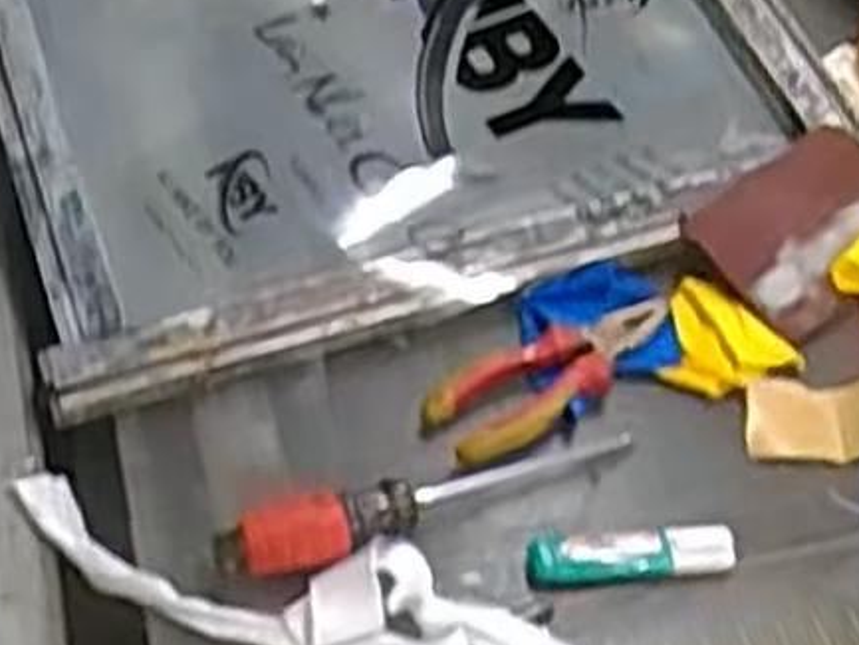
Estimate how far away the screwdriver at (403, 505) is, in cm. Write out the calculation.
Edges: (217, 561), (632, 442)
Real size across the line of sight ≈ 22.7 cm
Apparent size = √((632 - 217)² + (561 - 442)²) = 432 px
Focal length ≈ 1530 px
Depth = focal length × real size / apparent size = 1530 × 22.7 / 432 = 80.4 cm
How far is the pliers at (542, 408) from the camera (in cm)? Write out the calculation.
Edges: (424, 431), (667, 308)
Real size across the line of sight ≈ 15.5 cm
Apparent size = √((667 - 424)² + (431 - 308)²) = 272 px
Depth = focal length × real size / apparent size = 1530 × 15.5 / 272 = 87.2 cm
